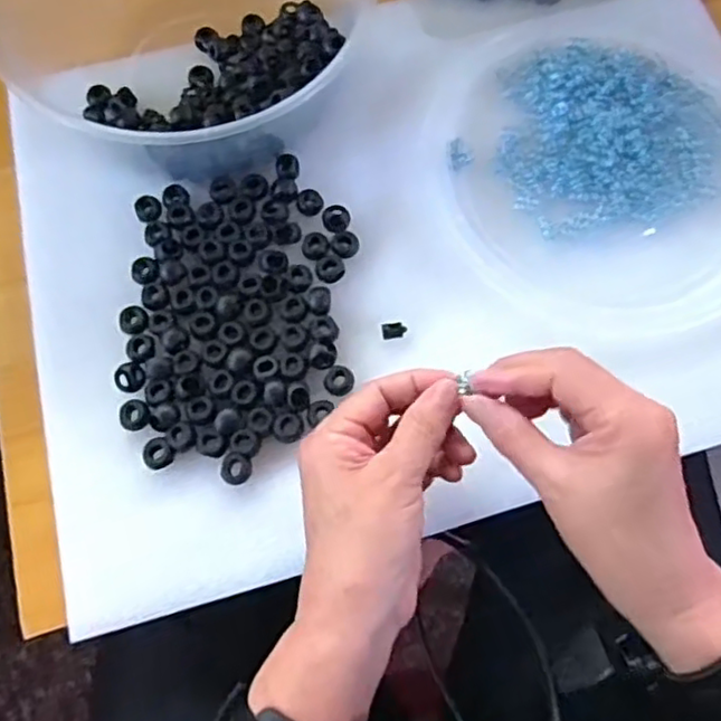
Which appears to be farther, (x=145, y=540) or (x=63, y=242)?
(x=63, y=242)

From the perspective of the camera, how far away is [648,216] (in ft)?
1.55

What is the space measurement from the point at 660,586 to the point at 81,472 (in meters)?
0.32

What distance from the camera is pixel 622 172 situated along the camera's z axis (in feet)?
1.55

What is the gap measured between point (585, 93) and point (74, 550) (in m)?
0.45

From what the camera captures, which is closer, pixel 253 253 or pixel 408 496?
pixel 408 496

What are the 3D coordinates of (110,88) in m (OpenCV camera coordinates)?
(-0.185, -0.200, 0.502)

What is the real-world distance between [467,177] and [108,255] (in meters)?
0.25

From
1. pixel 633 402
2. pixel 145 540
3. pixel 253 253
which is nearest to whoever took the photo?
pixel 633 402

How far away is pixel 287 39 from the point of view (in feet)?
1.64

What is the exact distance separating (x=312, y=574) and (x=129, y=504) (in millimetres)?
142

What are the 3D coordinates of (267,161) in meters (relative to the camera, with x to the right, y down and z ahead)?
(-0.065, -0.139, 0.479)

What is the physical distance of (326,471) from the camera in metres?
0.34

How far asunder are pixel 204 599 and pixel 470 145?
1.119 ft

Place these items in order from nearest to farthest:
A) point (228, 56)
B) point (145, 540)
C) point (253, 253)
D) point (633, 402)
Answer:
point (633, 402) → point (145, 540) → point (253, 253) → point (228, 56)

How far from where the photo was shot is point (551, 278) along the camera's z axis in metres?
0.47

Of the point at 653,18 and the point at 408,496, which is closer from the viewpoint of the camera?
the point at 408,496

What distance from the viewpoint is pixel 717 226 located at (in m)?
0.47

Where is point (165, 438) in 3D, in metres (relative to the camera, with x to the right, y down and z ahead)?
(-0.116, 0.046, 0.426)

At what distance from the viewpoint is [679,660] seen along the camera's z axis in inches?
12.92

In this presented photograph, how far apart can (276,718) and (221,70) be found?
418 mm

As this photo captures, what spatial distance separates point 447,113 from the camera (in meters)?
0.49

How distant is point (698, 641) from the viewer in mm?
323
